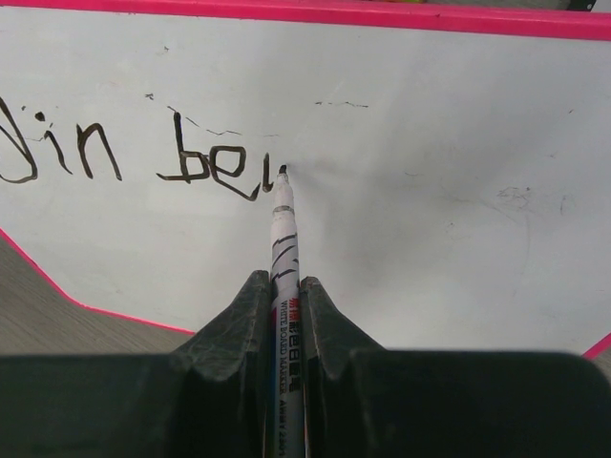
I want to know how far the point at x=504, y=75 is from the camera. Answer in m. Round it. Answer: 0.13 meters
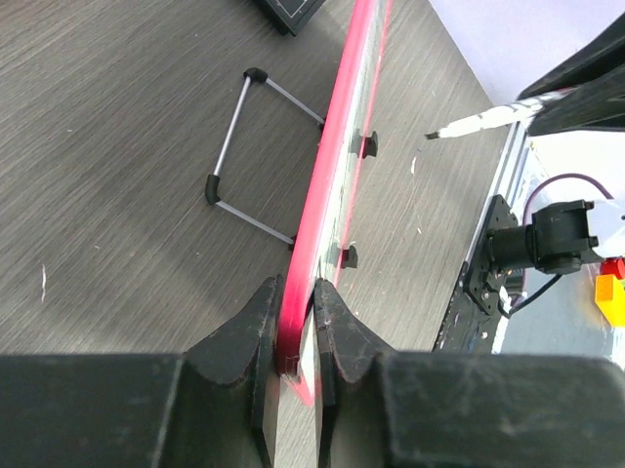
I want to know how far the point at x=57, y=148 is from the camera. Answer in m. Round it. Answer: 0.30 meters
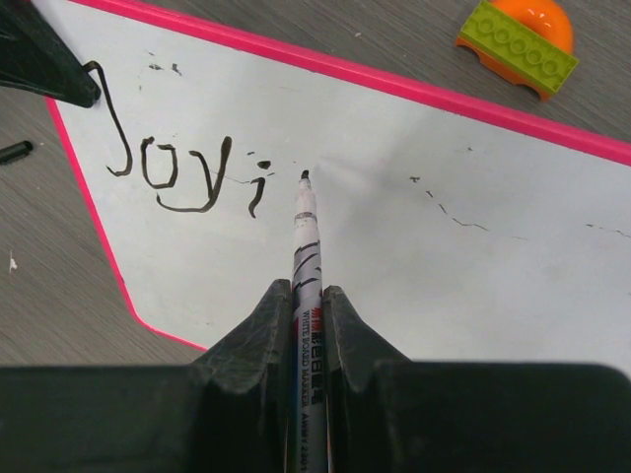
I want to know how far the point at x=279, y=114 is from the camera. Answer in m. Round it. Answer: 0.18 meters
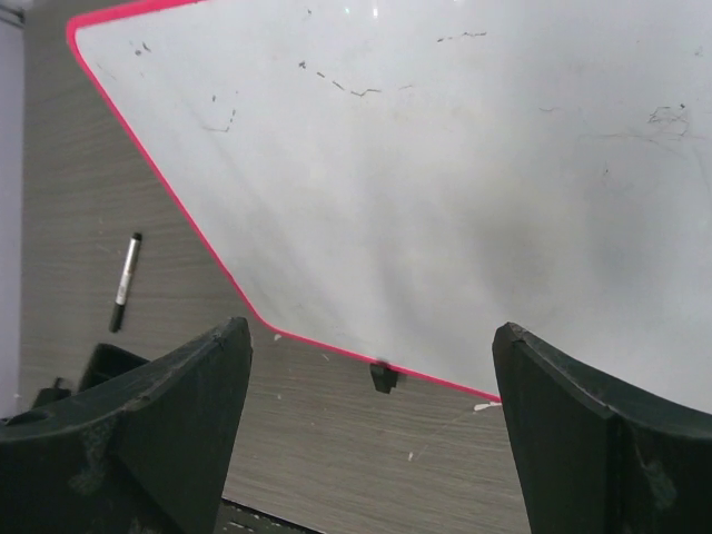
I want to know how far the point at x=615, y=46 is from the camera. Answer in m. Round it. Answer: 0.15 meters
